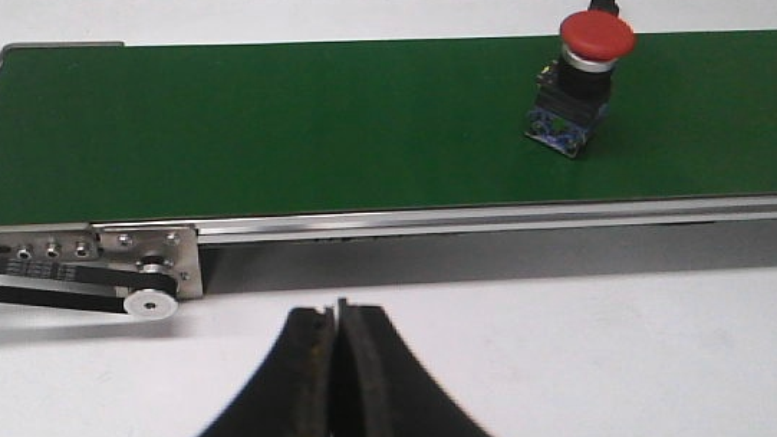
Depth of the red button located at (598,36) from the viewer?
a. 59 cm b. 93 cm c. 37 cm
c
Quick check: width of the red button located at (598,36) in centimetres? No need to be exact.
4 cm
